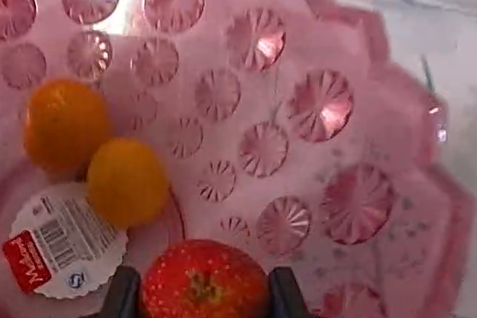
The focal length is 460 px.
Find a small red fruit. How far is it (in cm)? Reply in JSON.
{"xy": [203, 301], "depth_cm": 10.1}
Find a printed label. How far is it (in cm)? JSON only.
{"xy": [64, 241], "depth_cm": 18.4}
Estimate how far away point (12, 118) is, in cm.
20.8
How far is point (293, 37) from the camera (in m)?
0.181
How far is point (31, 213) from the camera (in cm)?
19.1
